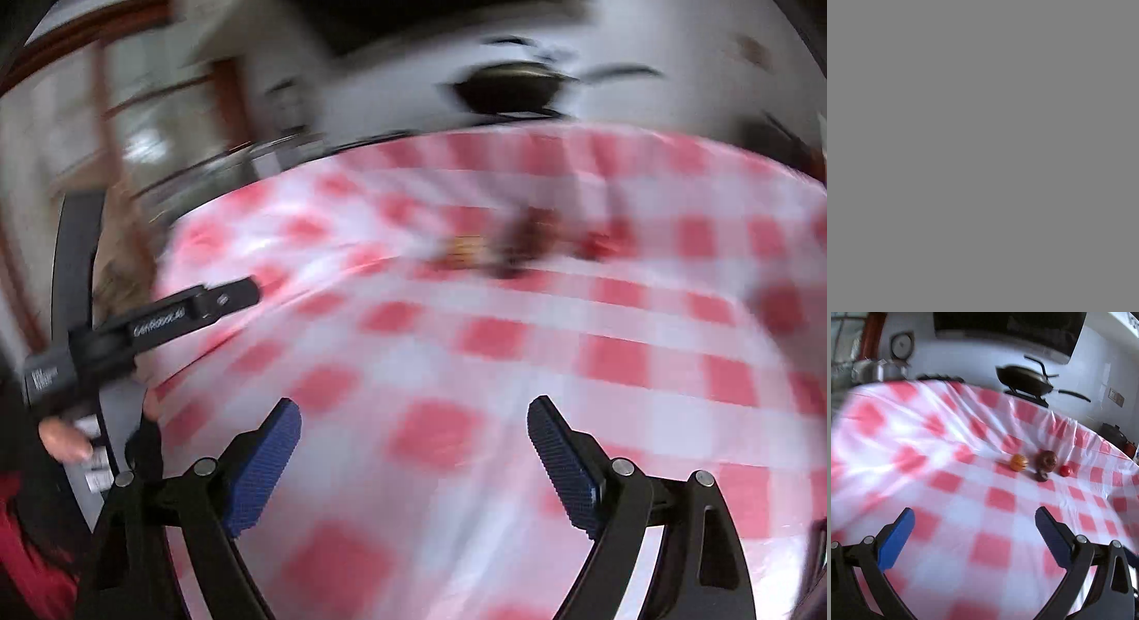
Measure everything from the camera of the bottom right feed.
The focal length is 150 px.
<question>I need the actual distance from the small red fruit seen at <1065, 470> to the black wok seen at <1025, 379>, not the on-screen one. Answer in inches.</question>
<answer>Approximately 16.3in.</answer>
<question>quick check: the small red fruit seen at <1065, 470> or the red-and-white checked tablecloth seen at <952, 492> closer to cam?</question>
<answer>The red-and-white checked tablecloth.</answer>
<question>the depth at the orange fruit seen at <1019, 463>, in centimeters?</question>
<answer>Approximately 35.6cm.</answer>
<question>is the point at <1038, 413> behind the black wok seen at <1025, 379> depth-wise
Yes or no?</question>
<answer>No.</answer>
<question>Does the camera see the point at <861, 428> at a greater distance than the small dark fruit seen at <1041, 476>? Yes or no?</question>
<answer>No.</answer>
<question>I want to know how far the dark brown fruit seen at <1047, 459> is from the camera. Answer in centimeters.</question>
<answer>Approximately 38.3cm.</answer>
